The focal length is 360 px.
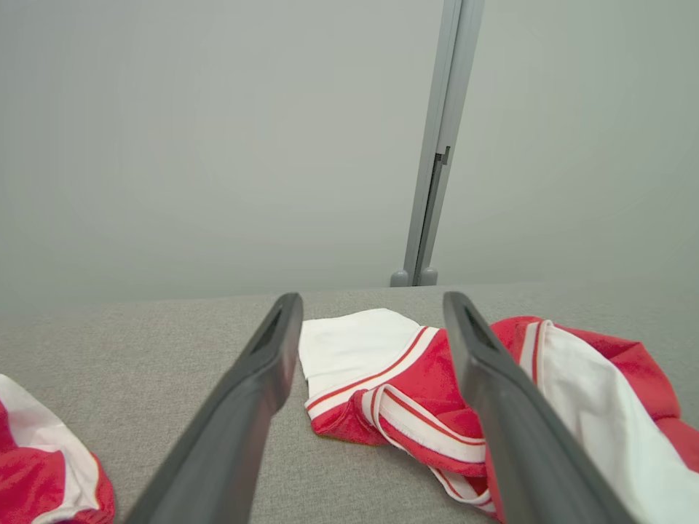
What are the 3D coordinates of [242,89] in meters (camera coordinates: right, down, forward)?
(-0.160, -0.262, 0.564)

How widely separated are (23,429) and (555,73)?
85.1 cm

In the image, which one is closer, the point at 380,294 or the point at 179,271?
the point at 380,294

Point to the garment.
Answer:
[410, 385]

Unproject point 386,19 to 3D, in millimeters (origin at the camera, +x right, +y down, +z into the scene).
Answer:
(58, -374, 556)

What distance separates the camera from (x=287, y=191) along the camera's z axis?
648mm

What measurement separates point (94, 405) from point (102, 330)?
0.115 meters

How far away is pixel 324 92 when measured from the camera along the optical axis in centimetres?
58.7

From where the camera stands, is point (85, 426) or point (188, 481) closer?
point (188, 481)

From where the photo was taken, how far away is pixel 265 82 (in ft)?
1.856

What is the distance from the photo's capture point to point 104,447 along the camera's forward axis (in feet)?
0.810

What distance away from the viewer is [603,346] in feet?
0.701

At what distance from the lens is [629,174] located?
0.761 meters

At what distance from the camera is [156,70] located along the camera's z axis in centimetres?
53.3

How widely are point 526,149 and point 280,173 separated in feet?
1.588

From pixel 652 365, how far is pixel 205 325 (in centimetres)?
38.2

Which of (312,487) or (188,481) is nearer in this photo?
(188,481)

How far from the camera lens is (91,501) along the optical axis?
200mm
